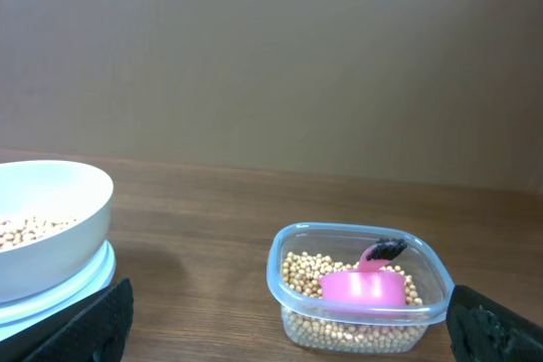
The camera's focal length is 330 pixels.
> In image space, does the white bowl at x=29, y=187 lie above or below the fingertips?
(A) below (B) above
B
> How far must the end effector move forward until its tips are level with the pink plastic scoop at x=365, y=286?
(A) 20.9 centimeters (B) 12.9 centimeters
B
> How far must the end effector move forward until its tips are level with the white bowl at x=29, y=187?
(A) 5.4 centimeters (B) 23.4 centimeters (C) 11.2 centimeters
B
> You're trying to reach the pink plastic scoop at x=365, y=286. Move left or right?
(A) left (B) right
B
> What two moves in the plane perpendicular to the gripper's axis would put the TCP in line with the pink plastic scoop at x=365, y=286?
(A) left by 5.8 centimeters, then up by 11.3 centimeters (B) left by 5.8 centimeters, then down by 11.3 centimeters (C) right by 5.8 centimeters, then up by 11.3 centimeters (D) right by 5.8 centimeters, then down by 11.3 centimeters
D
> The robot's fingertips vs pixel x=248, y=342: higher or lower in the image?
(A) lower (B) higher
B
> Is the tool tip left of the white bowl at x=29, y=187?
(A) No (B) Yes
A
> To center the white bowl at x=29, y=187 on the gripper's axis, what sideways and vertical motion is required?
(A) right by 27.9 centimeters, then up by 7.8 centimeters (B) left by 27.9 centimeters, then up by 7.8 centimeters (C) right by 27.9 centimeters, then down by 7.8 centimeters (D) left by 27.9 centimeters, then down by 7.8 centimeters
D
